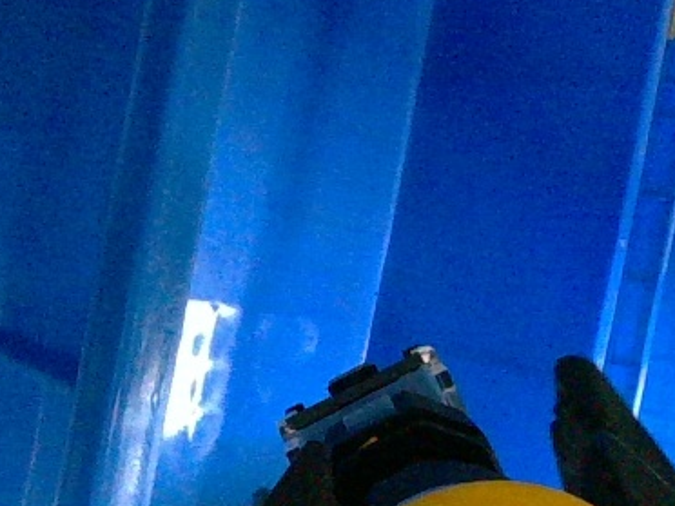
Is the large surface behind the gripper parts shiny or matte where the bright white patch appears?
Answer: Shiny
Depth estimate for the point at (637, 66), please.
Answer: Somewhere near 413 millimeters.
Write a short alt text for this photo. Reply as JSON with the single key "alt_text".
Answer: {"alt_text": "Wrist-camera view of dark gripper parts in front of a ridged blue surface with a bright reflection"}
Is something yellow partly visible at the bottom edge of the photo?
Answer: Yes, a curved yellow shape is partly visible there.
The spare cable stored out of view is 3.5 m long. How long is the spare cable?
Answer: 3.5 m
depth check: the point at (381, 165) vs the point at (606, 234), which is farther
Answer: That would be the point at (381, 165).
